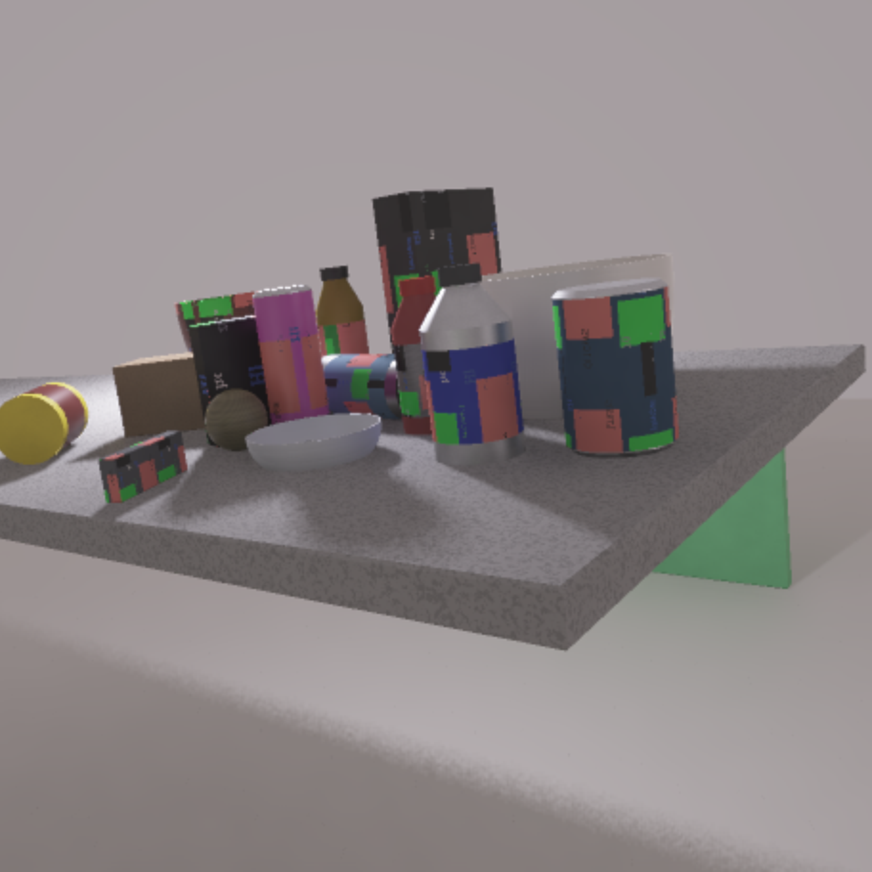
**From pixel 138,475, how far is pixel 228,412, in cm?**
11.0

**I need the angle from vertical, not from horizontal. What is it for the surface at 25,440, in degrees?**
0

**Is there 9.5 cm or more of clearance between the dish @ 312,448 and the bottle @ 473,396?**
no

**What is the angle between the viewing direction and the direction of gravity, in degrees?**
78

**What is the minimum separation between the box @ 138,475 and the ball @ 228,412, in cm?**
3.8

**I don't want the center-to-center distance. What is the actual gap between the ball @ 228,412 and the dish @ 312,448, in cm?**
1.6

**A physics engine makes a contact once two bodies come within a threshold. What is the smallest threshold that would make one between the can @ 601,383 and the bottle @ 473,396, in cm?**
2.9

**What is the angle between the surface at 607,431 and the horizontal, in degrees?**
90

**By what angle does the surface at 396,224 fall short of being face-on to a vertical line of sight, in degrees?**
90

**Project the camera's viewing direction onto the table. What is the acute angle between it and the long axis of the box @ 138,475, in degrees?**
17

